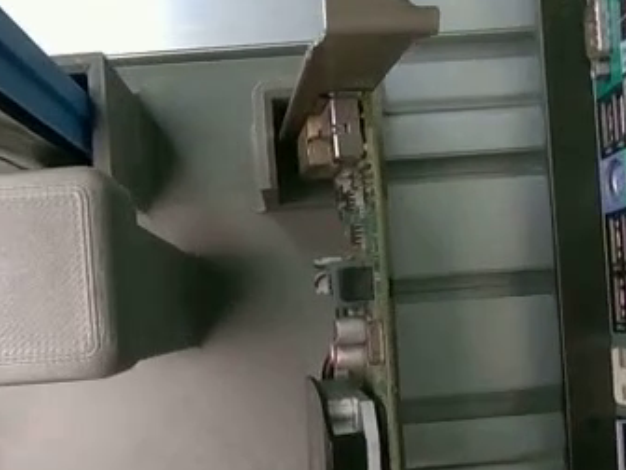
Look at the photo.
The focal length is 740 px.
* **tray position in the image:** [217, 413]
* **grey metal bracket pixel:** [364, 12]
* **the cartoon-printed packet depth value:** Not visible
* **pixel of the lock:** Not in view
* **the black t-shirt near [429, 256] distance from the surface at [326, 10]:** Not in this picture
